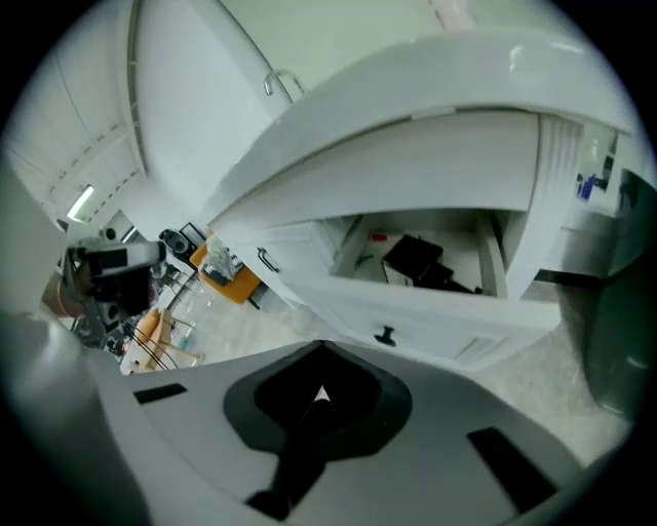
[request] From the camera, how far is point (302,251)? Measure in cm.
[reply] Roughly 37.0 cm
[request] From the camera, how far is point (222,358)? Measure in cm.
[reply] Roughly 111.4 cm
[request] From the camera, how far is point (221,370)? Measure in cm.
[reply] Roughly 6.0 cm
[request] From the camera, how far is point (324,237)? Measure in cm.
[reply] Roughly 28.9 cm
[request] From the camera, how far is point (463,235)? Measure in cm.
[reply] Roughly 23.3 cm
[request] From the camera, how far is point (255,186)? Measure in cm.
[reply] Roughly 20.0 cm
